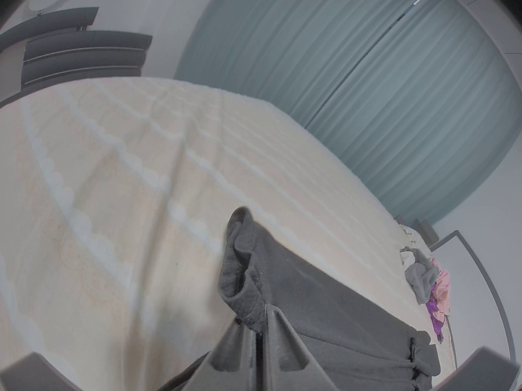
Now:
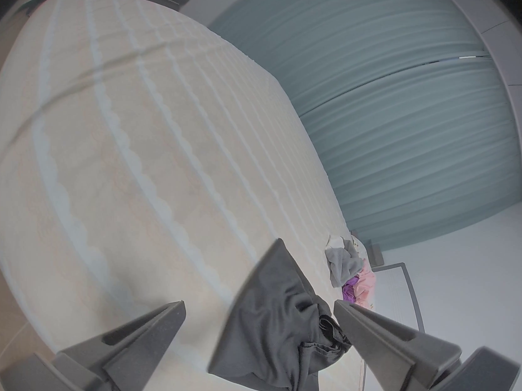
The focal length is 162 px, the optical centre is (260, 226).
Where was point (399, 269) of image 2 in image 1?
[456, 239]
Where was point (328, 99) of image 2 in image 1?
[325, 99]
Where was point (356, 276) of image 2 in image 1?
[435, 283]
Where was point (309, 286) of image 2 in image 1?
[414, 331]
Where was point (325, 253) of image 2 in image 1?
[407, 279]
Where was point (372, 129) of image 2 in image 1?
[380, 111]
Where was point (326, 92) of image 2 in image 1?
[320, 92]
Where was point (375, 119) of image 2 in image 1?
[378, 99]
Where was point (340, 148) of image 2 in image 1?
[357, 142]
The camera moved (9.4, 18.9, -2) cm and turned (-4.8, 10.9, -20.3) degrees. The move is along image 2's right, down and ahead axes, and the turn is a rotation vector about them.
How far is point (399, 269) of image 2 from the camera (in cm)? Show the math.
In image 1: (456, 239)
Lens distortion: too large to triangulate
Depth ≈ 122.7 cm
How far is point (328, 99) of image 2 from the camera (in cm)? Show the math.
In image 1: (325, 99)
Lens distortion: too large to triangulate
Depth ≈ 113.9 cm
